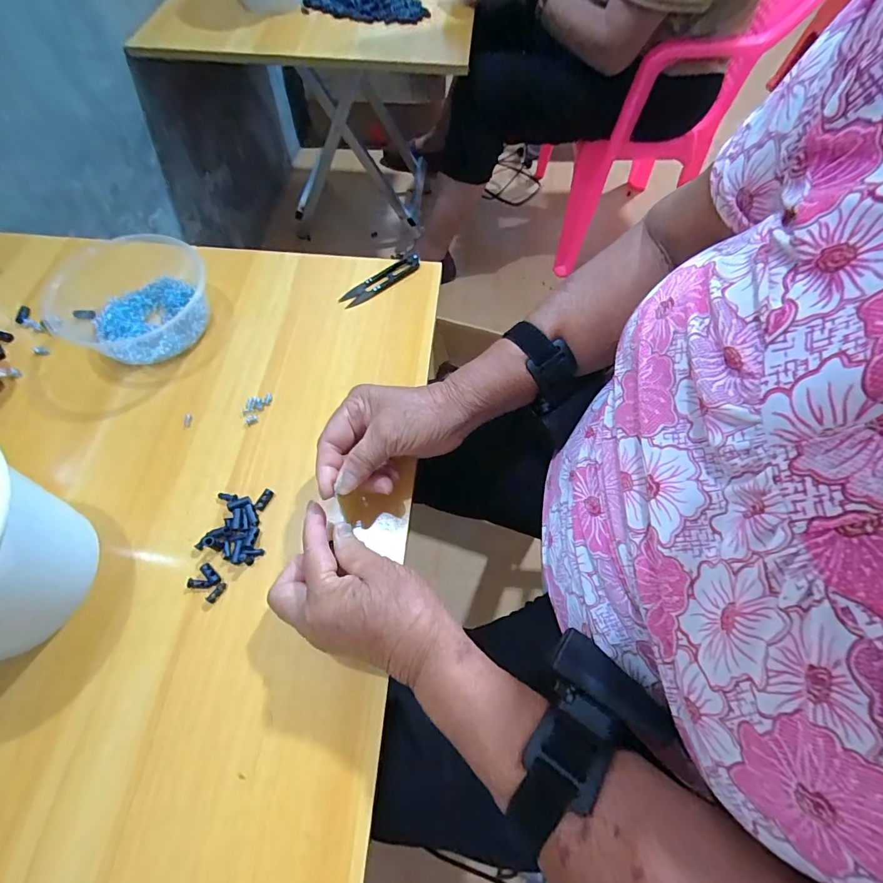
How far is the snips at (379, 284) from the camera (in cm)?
48.4
